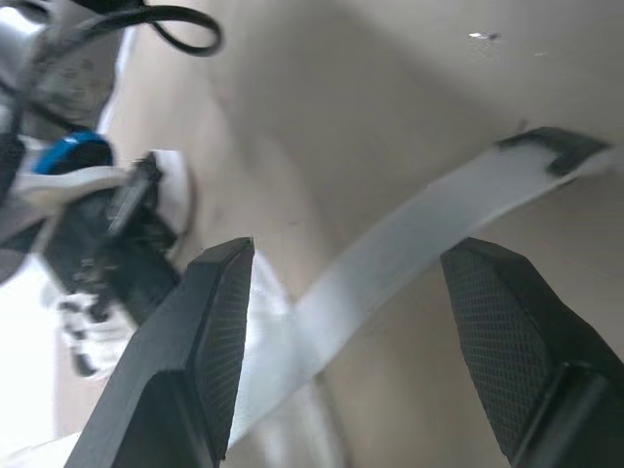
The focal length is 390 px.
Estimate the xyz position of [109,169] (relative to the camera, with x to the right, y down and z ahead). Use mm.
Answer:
(-113, -34, 212)

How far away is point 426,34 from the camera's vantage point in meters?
0.147

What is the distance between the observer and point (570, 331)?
6.1 centimetres

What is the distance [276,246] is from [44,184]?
11.9cm

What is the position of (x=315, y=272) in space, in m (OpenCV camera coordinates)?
(0.000, 0.019, 0.175)

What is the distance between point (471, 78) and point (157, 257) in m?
0.170

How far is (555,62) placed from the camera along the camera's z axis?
107 millimetres

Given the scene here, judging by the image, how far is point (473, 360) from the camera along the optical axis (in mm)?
83

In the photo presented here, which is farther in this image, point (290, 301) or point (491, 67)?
point (290, 301)

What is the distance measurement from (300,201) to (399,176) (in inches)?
2.57

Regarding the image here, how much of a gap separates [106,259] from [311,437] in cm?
13.3

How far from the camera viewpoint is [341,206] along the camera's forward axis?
16.8 centimetres

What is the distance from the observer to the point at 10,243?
7.62 inches

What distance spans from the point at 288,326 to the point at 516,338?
0.120 metres

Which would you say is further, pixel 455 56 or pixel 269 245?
pixel 269 245

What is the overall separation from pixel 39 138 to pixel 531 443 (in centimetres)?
27.7

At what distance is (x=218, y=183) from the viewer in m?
0.280

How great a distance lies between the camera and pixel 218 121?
0.296m

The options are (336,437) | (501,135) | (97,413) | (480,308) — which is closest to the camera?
(97,413)

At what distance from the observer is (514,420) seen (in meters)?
0.067

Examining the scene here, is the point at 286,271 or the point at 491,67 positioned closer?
the point at 491,67

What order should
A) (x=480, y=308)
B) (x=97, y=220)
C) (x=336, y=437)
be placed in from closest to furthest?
1. (x=480, y=308)
2. (x=336, y=437)
3. (x=97, y=220)

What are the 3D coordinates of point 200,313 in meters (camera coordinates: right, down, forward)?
(-0.019, 0.014, 0.065)
